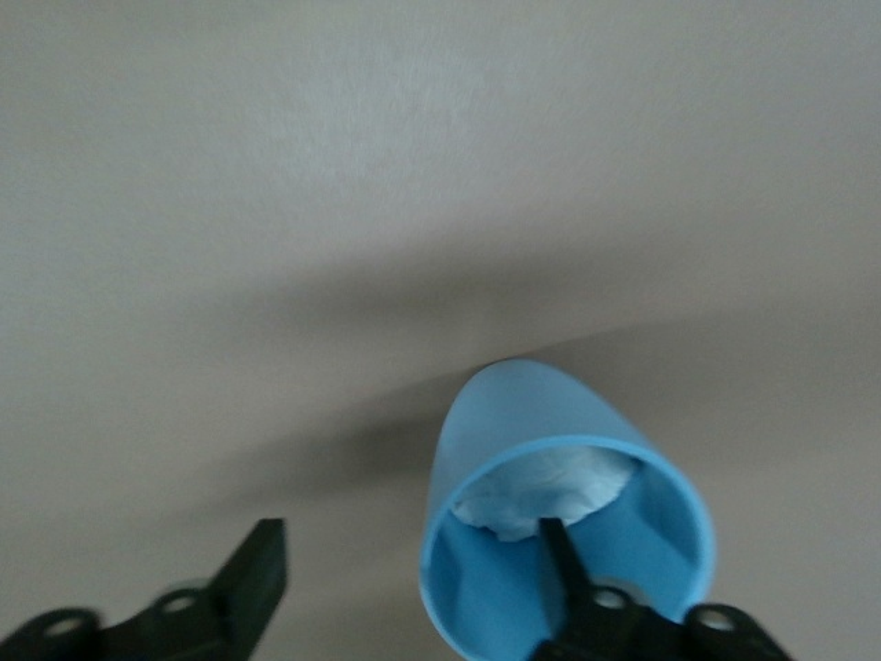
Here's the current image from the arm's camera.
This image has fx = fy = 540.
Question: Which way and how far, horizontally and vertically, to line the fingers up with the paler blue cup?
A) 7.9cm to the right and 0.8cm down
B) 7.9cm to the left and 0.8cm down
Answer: A

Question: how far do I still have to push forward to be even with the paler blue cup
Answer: 1.4cm

